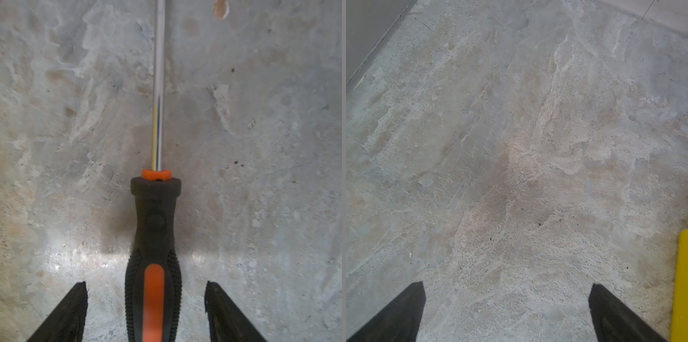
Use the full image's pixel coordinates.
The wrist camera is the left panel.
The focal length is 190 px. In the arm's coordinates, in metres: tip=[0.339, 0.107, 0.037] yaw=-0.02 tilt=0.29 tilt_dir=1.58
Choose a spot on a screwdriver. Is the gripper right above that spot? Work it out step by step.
Screwdriver: pixel (154, 225)
Where the gripper would land: (150, 285)
Gap right in the picture ≈ 0.001 m
Gap up in the picture ≈ 0.030 m
Picture right, in the arm's axes = (cos(yaw), sin(yaw)) = (cos(-0.02), sin(-0.02)) = (1.000, -0.020)
Picture up, in the arm's axes = (-sin(yaw), cos(yaw)) = (0.020, 1.000)
Move = gap right × picture right + gap up × picture up = 0.001 × (1.000, -0.020) + 0.030 × (0.020, 1.000) = (0.002, 0.030) m
Target = tip + move = (0.339, 0.107) + (0.002, 0.030) = (0.341, 0.137) m
Distance to move = √(0.002² + 0.030²) = 0.030 m
Lined up (within 0.02 m)? 0.030 ≥ 0.02, so no
